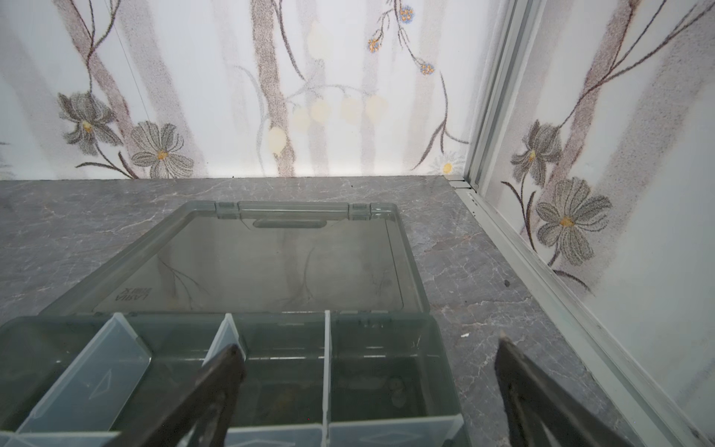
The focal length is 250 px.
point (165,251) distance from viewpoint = 30.4 centimetres
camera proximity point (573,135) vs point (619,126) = point (619,126)
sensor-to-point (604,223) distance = 28.6 centimetres
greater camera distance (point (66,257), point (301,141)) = point (301,141)
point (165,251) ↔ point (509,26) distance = 55.0 centimetres
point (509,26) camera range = 37.2 centimetres
